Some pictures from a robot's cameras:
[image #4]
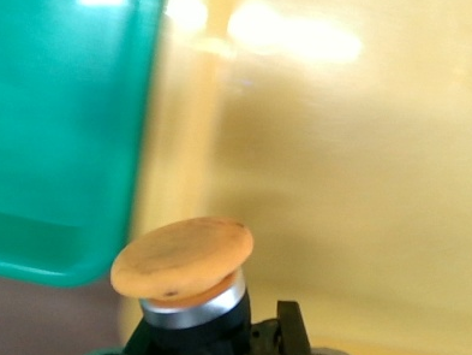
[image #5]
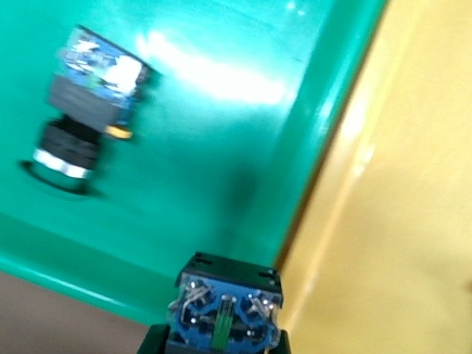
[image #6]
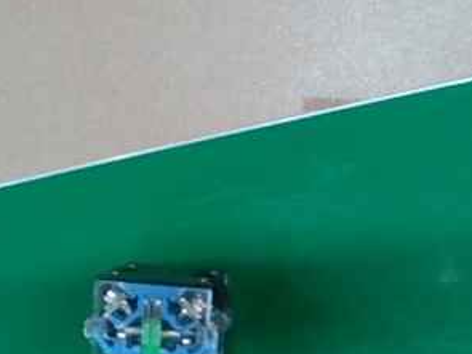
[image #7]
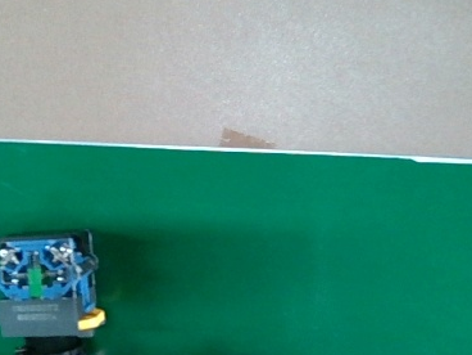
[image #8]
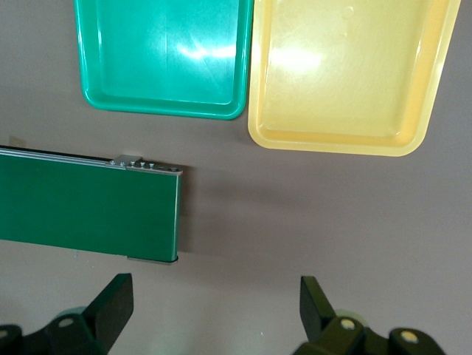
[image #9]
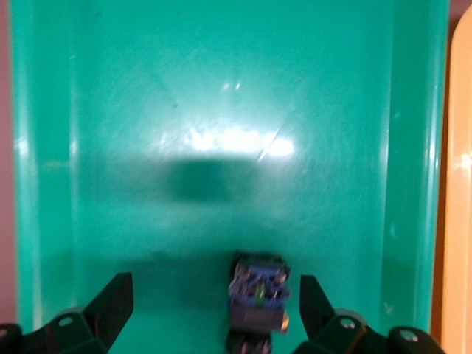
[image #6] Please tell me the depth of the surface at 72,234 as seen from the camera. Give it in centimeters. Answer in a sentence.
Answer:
The surface at 72,234 has a depth from the camera of 19.7 cm.
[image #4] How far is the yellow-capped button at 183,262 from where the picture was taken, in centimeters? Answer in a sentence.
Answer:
The distance between the lens and the yellow-capped button at 183,262 is 12.3 cm.
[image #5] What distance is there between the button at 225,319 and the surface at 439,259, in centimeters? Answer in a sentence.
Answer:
As the crow flies, the button at 225,319 to the surface at 439,259 is 15.5 cm.
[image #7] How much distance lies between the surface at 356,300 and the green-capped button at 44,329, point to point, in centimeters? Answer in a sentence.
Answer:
The estimated distance from the green-capped button at 44,329 to the surface at 356,300 is 12.6 cm.
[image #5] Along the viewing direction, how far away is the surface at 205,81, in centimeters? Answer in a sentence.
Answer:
Along the camera's viewing axis, the surface at 205,81 is 22.5 cm out.
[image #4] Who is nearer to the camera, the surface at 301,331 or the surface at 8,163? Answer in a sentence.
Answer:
Between the surface at 301,331 and the surface at 8,163, the lens is nearest to the surface at 301,331.
